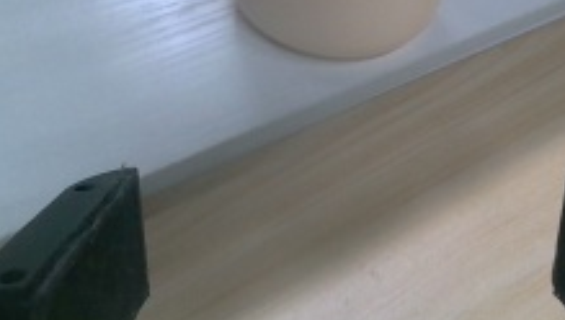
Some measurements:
Prompt: How far away from the viewer does pixel (470, 127) sit? Reply in plain English.
Response: 22 centimetres or so.

Prompt: How far away from the viewer does pixel (184, 290) sit? Reply in plain English.
Response: 17 centimetres or so.

Prompt: How far away from the viewer does pixel (439, 254) sit? Reply in plain English.
Response: 18 centimetres or so.

Prompt: How far away from the viewer does pixel (313, 254) sit? Reply in plain English.
Response: 18 centimetres or so.

Prompt: How far away from the viewer does pixel (535, 318) sit? Reply in plain English.
Response: 17 centimetres or so.

Prompt: How far away from the viewer does pixel (125, 192) sit? Reply in plain English.
Response: 9 centimetres or so.

Prompt: What's the z-distance of pixel (279, 251) from the camera? Reply in plain English.
Response: About 18 centimetres from the camera.

Prompt: How far is pixel (184, 290) located from pixel (313, 254)? Reply in plain English.
Response: Close to 4 centimetres.

